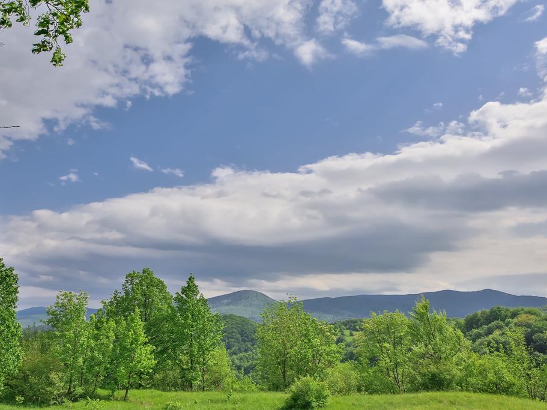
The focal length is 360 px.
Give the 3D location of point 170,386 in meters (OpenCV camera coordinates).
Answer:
(-16.46, 28.85, 57.08)

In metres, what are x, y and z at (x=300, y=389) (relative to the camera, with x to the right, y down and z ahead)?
(2.47, 16.96, 33.29)

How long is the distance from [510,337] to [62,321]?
6439 centimetres

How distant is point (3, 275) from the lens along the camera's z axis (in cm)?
3555

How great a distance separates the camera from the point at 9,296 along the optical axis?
35747mm

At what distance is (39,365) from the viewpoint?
132 ft

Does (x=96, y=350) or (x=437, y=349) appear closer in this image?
(x=96, y=350)

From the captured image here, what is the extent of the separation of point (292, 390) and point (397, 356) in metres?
28.2

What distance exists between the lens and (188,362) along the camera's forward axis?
2038 inches

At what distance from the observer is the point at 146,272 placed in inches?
2457

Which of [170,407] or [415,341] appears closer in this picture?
[170,407]

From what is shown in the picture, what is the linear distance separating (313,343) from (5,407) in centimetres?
3499

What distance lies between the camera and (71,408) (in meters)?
35.4

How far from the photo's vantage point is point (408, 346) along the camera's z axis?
55.5 meters

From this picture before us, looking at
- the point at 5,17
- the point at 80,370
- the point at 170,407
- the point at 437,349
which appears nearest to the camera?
the point at 5,17

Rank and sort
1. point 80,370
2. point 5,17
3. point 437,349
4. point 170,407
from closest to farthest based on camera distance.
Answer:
point 5,17 < point 170,407 < point 80,370 < point 437,349

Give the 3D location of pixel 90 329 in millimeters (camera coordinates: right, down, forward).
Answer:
(-22446, 15262, 43845)

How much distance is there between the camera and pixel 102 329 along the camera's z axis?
4629 cm

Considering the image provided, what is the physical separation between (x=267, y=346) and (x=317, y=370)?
7.80 m

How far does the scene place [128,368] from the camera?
42156 mm

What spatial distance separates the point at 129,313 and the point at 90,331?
46.2 ft

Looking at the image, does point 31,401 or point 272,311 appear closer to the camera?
point 31,401

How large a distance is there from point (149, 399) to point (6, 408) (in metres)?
13.9
